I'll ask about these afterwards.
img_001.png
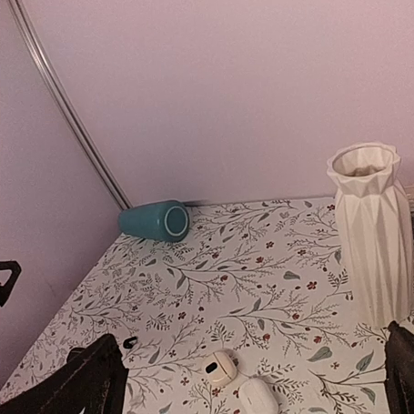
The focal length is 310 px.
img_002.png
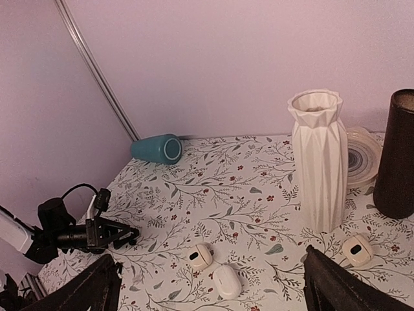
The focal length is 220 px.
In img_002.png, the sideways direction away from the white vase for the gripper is left.
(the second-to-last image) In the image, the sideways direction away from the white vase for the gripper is left.
